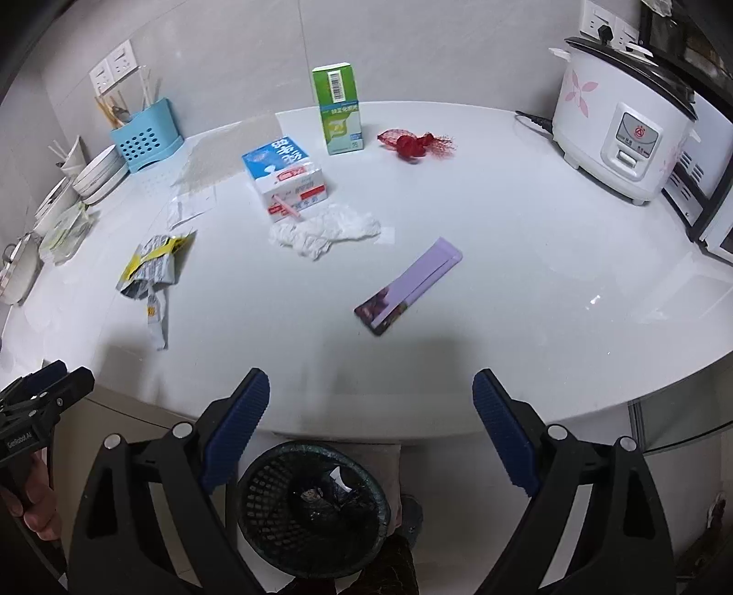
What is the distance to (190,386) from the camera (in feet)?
0.60

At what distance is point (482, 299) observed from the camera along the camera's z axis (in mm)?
210

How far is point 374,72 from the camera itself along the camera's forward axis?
39.0cm

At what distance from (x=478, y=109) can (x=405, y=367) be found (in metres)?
0.51

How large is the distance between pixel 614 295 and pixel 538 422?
0.23 m

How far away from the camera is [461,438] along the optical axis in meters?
0.16

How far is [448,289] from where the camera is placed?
0.710 ft

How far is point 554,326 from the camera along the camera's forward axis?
19.3cm

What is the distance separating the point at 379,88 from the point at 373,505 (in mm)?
753

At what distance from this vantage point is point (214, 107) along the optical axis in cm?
42.0

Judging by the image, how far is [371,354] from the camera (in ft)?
0.63

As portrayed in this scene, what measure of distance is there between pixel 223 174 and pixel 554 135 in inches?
20.28

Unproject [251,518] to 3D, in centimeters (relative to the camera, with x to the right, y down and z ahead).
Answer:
(-23.5, 42.4, 38.1)

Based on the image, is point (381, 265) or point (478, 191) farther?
point (478, 191)

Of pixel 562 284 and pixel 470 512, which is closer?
pixel 562 284

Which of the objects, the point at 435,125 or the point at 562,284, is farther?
the point at 435,125

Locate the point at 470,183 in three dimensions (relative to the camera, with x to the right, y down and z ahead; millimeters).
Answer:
(110, -131, 290)

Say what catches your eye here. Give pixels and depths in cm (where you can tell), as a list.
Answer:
- rice cooker (619, 124)
- crumpled white tissue (328, 231): 23.8 cm
- purple packet (408, 286): 21.6 cm
- black mesh bin (316, 508)
- green box (339, 110): 28.2 cm
